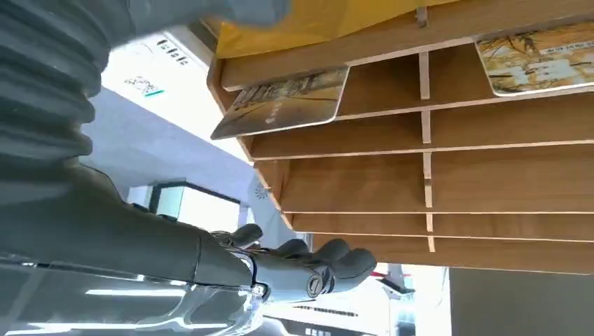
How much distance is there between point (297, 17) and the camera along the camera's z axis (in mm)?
139

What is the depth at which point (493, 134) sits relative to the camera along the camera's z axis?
0.134m

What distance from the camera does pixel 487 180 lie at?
0.170m

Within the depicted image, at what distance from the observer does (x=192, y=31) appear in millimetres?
180

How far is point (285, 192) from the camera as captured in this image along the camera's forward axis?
22.5cm

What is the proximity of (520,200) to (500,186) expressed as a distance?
12 mm

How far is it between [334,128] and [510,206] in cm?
10.3

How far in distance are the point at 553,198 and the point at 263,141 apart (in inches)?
6.26

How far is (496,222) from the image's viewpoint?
184 millimetres

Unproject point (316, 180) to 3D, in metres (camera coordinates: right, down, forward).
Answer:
(0.014, 0.008, 0.219)

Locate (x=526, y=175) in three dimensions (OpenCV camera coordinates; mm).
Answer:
(124, 3, 162)

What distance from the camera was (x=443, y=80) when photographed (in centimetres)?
12.7

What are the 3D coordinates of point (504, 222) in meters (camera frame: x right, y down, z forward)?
(0.126, 0.032, 0.182)

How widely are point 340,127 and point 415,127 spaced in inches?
1.57

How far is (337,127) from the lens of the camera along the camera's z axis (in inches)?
6.80

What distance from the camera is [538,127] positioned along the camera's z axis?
12.8cm
